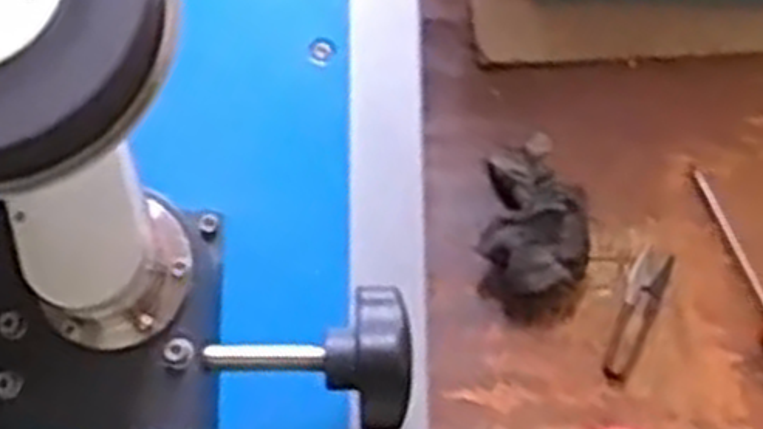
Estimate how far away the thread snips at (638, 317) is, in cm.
80.5
